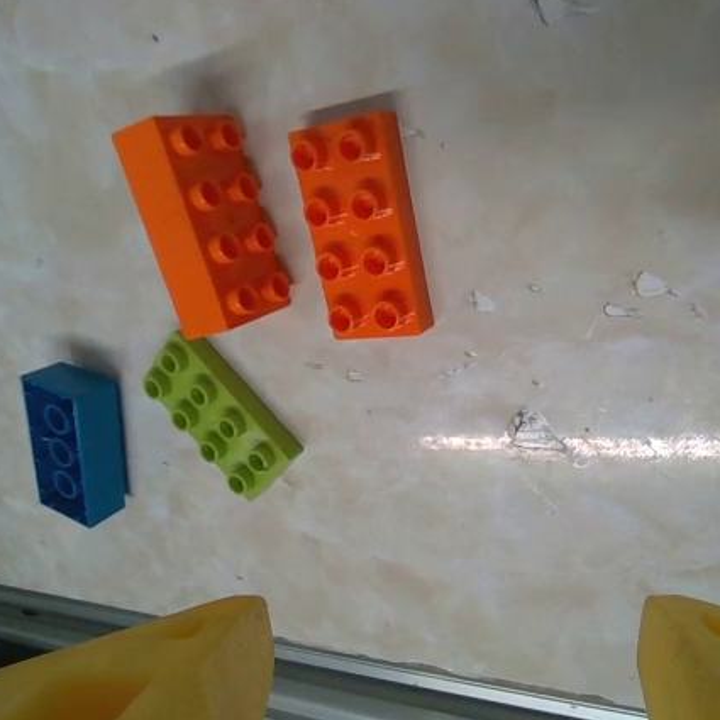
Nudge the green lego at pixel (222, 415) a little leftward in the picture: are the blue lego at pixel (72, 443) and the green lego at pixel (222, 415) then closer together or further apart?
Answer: Closer together
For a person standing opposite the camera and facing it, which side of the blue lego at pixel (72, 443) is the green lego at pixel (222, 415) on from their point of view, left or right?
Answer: Left
